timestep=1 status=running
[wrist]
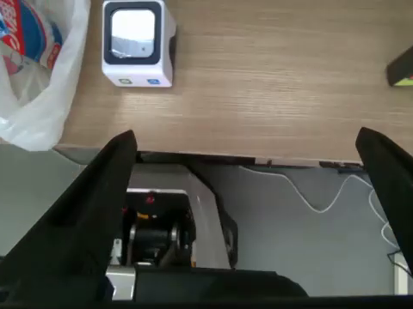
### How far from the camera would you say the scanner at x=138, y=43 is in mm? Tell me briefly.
It's 409mm away.

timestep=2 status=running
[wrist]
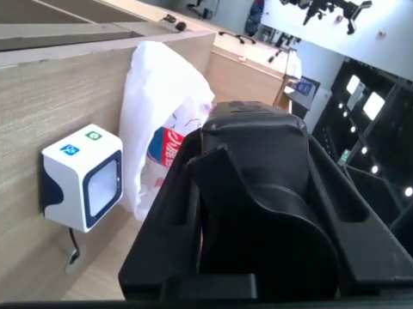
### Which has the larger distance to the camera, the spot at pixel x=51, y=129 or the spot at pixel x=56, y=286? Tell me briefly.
the spot at pixel x=56, y=286

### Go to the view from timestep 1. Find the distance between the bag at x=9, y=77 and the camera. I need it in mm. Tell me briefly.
It's about 485mm away.

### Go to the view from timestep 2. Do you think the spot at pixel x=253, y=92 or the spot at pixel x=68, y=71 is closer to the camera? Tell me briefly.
Should be the spot at pixel x=68, y=71.

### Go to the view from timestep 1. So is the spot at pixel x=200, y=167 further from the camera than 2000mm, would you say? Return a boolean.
False

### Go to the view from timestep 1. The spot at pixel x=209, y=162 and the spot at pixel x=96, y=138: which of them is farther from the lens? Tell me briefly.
The spot at pixel x=209, y=162, it's more distant.

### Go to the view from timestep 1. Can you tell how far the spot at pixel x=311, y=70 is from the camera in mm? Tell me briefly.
It's 435mm away.

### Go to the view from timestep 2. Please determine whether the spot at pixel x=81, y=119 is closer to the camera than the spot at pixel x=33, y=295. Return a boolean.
True

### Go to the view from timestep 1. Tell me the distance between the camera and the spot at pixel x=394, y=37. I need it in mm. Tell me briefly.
Approximately 426mm.

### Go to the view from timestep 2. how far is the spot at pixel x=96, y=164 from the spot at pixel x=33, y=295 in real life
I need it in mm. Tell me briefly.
The distance is about 295mm.

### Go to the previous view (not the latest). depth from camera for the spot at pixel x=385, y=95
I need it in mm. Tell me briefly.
It's about 423mm away.

